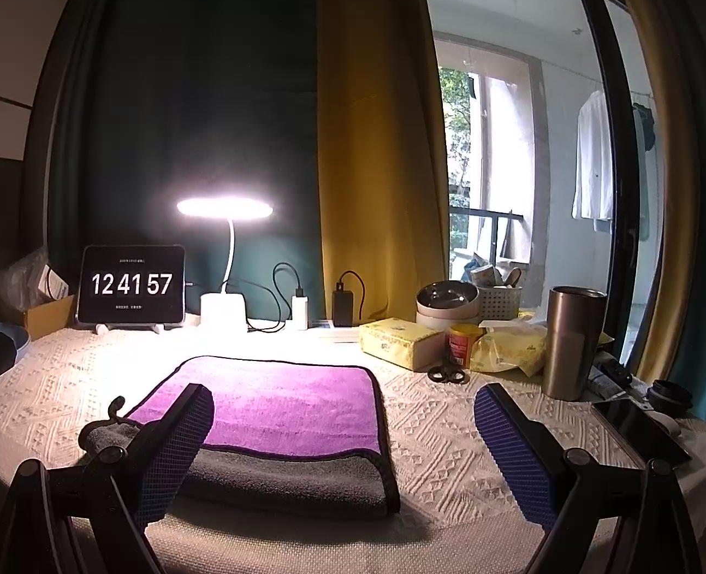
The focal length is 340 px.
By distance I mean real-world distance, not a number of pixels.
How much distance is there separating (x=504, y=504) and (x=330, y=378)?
29.9 centimetres

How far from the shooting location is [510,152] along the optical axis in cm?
215.5

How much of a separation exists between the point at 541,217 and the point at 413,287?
6.227ft

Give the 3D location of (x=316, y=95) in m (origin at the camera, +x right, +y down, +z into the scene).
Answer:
(-0.076, -0.419, 0.649)

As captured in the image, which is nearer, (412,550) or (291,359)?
(412,550)

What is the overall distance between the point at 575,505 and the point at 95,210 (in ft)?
3.126

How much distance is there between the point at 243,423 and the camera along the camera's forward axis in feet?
1.075

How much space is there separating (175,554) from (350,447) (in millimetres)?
193

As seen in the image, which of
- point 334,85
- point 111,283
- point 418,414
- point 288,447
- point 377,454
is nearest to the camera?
point 377,454

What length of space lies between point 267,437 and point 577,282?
2.328 m

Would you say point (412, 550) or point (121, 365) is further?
point (121, 365)

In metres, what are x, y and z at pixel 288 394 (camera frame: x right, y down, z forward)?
(-0.082, 0.136, 0.406)

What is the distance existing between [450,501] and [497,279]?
0.491 meters

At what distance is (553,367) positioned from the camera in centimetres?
38.6

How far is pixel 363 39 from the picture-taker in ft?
1.872

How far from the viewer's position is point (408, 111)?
60.9 centimetres

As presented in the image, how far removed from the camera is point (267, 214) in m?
0.677

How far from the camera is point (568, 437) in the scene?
29.2 centimetres

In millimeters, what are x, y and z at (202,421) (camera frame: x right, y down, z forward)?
(-49, 44, 96)

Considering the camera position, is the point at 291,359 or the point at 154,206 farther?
the point at 154,206

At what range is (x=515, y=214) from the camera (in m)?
2.225

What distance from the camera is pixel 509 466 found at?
8.1 centimetres

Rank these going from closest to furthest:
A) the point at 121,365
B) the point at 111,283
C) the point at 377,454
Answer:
the point at 377,454, the point at 121,365, the point at 111,283
